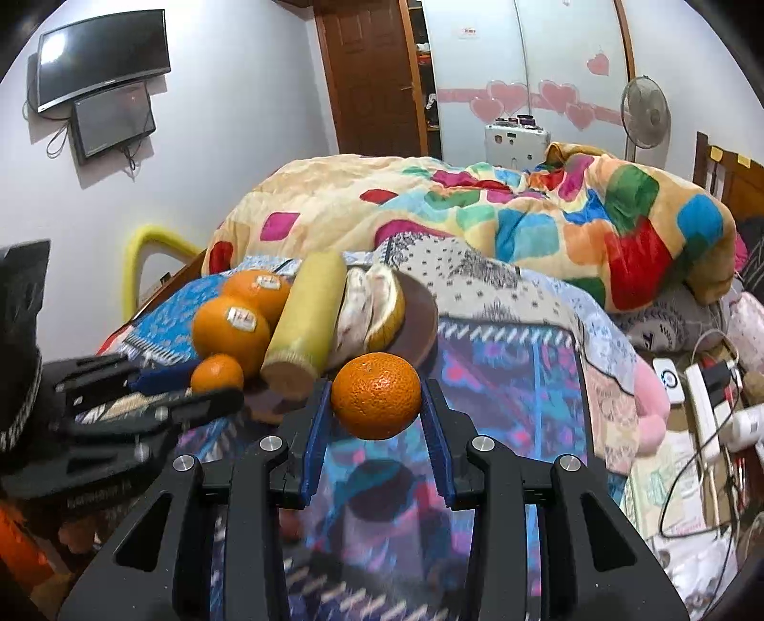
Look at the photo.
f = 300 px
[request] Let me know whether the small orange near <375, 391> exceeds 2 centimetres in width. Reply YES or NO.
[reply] YES
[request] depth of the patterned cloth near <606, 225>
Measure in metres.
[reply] Depth: 0.397 metres.
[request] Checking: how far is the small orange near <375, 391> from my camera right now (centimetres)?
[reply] Maybe 10.3 centimetres.
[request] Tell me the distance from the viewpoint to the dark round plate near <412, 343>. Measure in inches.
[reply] I'd say 8.1 inches.
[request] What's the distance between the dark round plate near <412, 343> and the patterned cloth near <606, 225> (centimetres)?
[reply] ~48.1 centimetres
